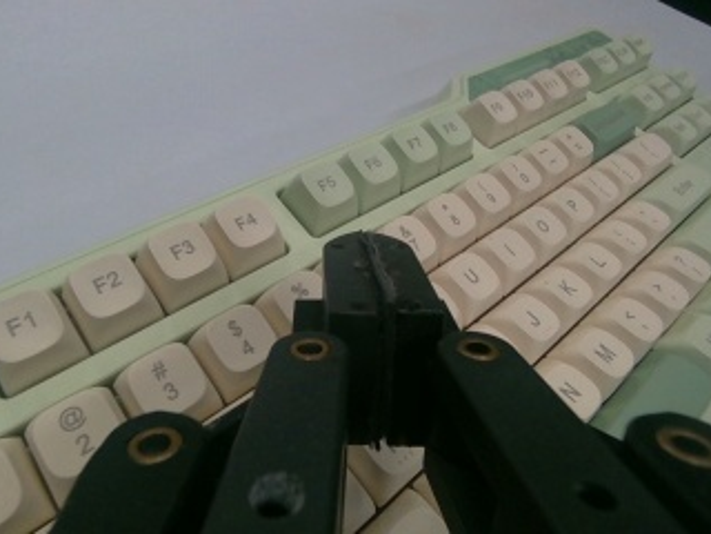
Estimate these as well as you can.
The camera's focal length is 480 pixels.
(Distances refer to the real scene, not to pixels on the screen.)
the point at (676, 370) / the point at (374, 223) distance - 93 mm
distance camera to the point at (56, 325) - 96 mm
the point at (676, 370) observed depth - 141 mm
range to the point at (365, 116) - 232 mm
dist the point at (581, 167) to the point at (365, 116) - 97 mm
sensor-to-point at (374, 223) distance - 148 mm
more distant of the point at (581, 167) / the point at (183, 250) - The point at (581, 167)
